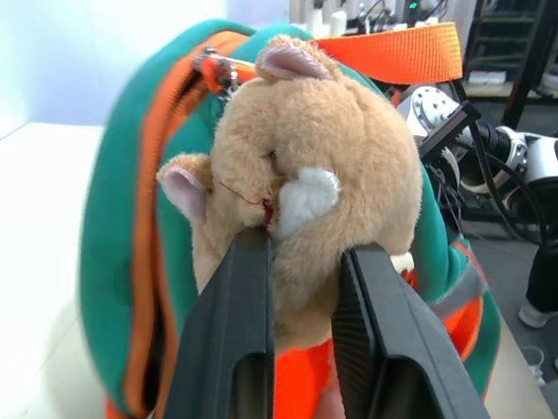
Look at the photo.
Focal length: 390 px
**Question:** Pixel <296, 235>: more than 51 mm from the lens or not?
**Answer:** Yes.

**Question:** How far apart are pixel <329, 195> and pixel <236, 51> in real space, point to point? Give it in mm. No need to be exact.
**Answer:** Approximately 88 mm.

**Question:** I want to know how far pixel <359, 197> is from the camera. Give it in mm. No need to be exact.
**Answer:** The camera is 86 mm from pixel <359, 197>.

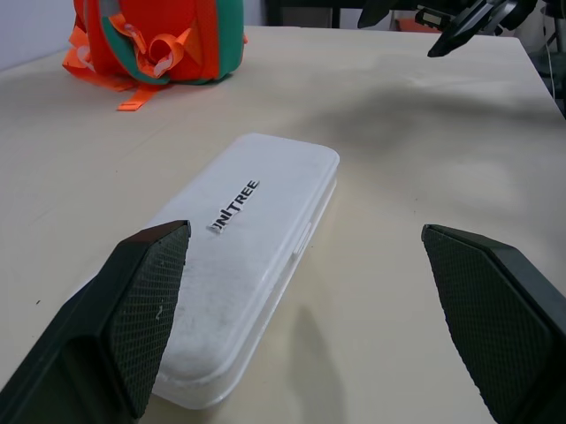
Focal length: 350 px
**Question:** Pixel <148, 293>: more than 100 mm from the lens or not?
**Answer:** No.

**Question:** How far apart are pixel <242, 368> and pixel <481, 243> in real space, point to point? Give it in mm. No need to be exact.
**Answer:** Approximately 109 mm.

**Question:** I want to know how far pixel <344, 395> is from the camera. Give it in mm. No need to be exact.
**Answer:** The camera is 146 mm from pixel <344, 395>.

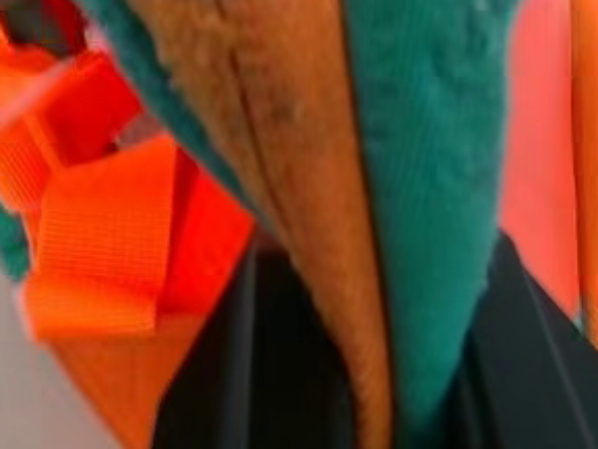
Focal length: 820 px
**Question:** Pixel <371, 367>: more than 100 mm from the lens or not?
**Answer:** No.

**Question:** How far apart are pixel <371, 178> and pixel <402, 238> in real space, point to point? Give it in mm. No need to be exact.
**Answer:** Approximately 5 mm.

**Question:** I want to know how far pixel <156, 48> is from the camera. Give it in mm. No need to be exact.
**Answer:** The camera is 60 mm from pixel <156, 48>.

